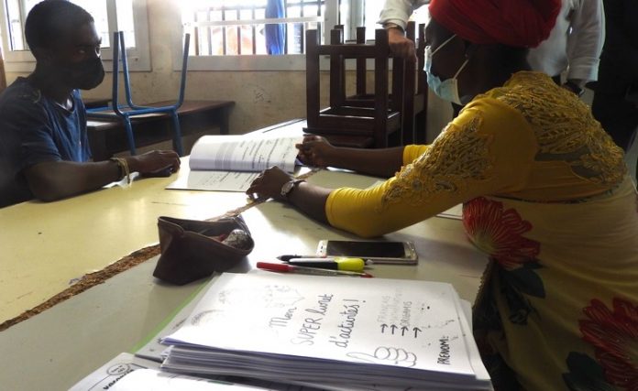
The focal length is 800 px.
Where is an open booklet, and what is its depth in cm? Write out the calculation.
Pixel: (236, 160)
Opposite edges: (167, 187), (301, 141)
Apparent size = sqrt((301 - 167)^2 + (187 - 141)^2) = 142 px
True size ≈ 29.4 cm
Distance = focal length * true size / apparent size = 800 * 29.4 / 142 = 165.6 cm
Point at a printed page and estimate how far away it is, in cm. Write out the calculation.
Pixel: (334, 320)
Opposite edges: (193, 312), (460, 329)
Apparent size = sqrt((460 - 193)^2 + (329 - 312)^2) = 268 px
True size ≈ 30.0 cm
Distance = focal length * true size / apparent size = 800 * 30.0 / 268 = 89.6 cm
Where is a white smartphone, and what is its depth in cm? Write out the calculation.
Pixel: (370, 251)
Opposite edges: (317, 246), (418, 256)
Apparent size = sqrt((418 - 317)^2 + (256 - 246)^2) = 101 px
True size ≈ 14.5 cm
Distance = focal length * true size / apparent size = 800 * 14.5 / 101 = 114.9 cm
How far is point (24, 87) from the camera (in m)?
1.668
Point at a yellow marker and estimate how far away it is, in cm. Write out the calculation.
Pixel: (331, 263)
Opposite edges: (288, 261), (365, 265)
Apparent size = sqrt((365 - 288)^2 + (265 - 261)^2) = 77 px
True size ≈ 10.3 cm
Distance = focal length * true size / apparent size = 800 * 10.3 / 77 = 107.0 cm
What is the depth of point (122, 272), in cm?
106.1
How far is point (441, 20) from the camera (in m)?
1.231
